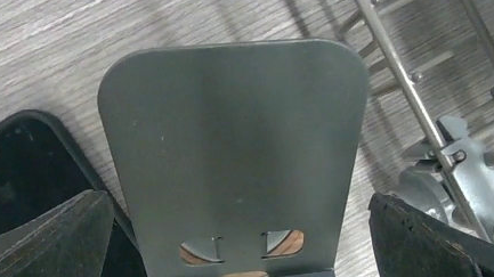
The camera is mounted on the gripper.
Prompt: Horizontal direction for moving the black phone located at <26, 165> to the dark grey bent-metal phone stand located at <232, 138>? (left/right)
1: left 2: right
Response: 2

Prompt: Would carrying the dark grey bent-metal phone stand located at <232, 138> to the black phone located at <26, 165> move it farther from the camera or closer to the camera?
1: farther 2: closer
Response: 1

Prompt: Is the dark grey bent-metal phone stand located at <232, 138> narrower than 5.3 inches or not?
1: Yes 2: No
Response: 1

